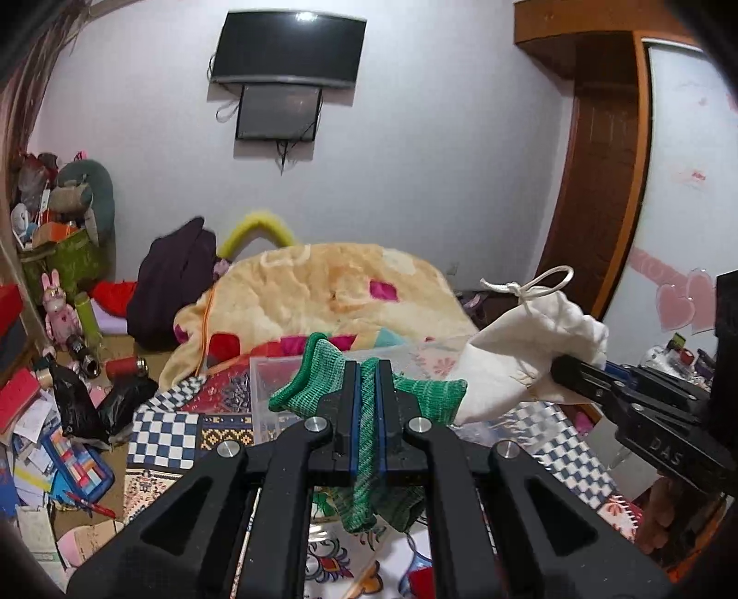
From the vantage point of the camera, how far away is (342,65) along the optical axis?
106.2cm

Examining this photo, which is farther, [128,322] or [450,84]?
[450,84]

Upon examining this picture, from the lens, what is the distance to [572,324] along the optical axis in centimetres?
13.0

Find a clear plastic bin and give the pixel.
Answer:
(263, 417)

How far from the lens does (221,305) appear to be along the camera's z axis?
2.086 ft

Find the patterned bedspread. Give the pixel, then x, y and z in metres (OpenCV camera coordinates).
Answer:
(185, 429), at (-0.195, 0.140, 0.230)

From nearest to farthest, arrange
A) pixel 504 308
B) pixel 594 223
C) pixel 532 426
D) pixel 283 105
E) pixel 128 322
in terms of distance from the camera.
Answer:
pixel 532 426
pixel 128 322
pixel 283 105
pixel 594 223
pixel 504 308

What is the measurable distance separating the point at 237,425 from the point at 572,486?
0.382 m

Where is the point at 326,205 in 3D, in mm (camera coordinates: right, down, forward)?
(-235, -504, 1489)

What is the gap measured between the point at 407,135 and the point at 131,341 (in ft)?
5.302

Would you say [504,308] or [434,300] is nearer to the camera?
[434,300]

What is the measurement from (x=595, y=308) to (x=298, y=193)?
1.646 meters

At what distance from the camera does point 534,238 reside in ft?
6.866

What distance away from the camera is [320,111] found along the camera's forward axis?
1.216 metres

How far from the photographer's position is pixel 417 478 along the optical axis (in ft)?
0.209

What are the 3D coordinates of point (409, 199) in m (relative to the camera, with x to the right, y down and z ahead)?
(0.237, -0.585, 1.617)

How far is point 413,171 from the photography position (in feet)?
5.032

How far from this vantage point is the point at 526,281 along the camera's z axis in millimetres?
2281

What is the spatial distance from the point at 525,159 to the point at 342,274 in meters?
1.804
